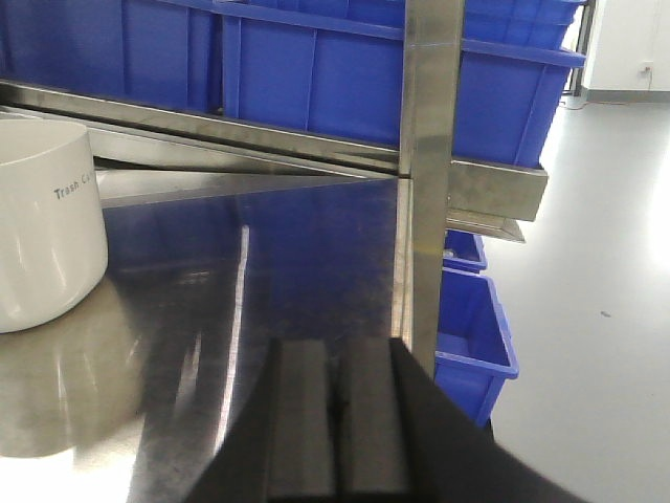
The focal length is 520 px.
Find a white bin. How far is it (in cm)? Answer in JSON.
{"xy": [47, 224], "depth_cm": 31.8}
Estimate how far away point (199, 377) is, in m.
0.294
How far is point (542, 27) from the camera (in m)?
0.610
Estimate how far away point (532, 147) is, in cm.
66.5
